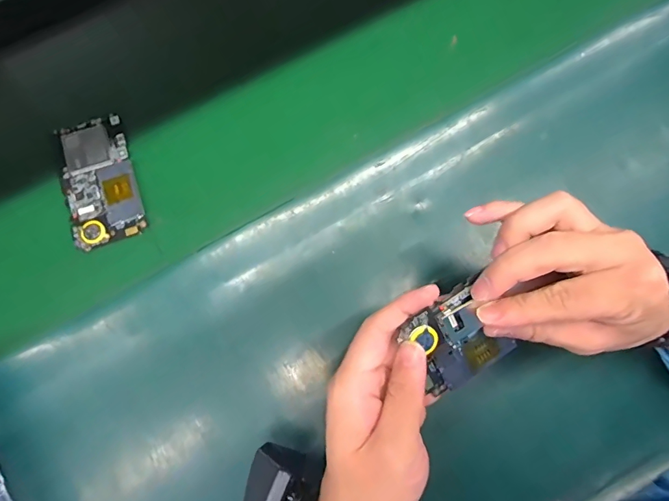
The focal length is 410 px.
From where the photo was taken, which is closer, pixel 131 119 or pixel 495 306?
pixel 495 306

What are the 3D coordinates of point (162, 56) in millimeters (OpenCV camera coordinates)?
(-250, -281, 599)

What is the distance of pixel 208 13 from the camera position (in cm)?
59.5

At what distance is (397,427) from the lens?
0.23 m

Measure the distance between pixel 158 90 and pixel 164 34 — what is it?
77 mm

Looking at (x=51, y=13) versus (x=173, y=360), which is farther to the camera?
(x=51, y=13)

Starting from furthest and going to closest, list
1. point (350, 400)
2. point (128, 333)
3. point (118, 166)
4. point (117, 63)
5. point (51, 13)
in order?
1. point (117, 63)
2. point (51, 13)
3. point (118, 166)
4. point (128, 333)
5. point (350, 400)

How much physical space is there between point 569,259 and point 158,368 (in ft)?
1.04

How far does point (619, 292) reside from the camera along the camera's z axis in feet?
0.76

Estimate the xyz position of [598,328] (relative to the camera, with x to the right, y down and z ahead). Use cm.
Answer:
(16.1, 4.8, 25.3)

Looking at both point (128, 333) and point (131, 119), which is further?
point (131, 119)

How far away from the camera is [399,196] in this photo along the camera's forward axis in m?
0.38

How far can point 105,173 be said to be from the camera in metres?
0.39

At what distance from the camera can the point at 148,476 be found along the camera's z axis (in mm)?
333

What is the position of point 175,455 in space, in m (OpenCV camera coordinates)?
(-0.129, 0.167, 0.335)

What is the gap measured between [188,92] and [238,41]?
0.11m

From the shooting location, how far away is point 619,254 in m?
0.24

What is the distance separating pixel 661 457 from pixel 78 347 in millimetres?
495

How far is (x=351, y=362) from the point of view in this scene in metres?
0.25

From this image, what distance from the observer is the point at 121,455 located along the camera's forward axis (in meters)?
0.34

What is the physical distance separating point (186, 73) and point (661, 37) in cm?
59.4

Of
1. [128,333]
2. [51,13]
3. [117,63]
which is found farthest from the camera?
[117,63]

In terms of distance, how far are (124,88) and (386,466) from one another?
59.6 cm
